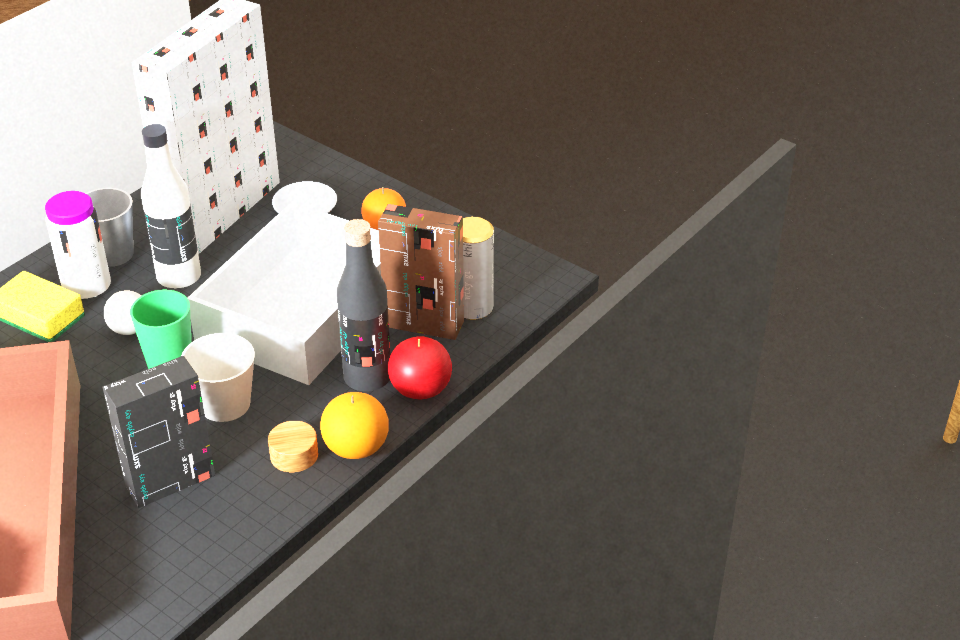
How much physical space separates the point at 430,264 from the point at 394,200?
0.788 ft

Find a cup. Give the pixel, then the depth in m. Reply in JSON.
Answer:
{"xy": [162, 325], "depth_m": 1.794}

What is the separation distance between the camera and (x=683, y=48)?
4287 millimetres

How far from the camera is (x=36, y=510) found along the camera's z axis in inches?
64.61

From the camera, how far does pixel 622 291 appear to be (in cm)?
145.5

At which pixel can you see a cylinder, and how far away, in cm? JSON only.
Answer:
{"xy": [293, 446], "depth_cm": 167.9}

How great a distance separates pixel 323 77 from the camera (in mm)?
4164

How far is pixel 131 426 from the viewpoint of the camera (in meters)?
1.571

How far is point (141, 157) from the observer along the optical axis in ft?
7.594

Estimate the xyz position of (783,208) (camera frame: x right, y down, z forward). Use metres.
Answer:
(0.357, -0.131, 1.708)

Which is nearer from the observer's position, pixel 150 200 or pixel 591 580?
pixel 591 580

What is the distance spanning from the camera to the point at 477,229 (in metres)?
1.822

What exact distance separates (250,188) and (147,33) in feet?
1.127

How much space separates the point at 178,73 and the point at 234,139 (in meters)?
0.176

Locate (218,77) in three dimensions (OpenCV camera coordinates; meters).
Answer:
(-0.344, -0.319, 1.910)

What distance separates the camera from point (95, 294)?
1.922m

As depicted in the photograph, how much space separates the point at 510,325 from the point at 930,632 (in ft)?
4.125

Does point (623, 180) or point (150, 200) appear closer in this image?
point (150, 200)

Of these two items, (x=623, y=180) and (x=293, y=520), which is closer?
(x=293, y=520)
